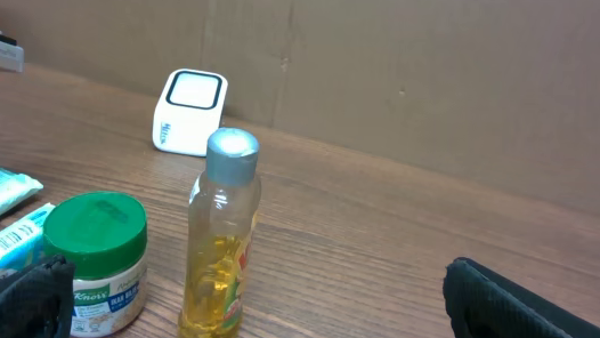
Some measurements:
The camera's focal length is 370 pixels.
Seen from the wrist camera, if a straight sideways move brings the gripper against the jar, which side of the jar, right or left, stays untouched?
Left
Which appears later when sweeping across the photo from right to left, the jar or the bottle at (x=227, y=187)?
The jar
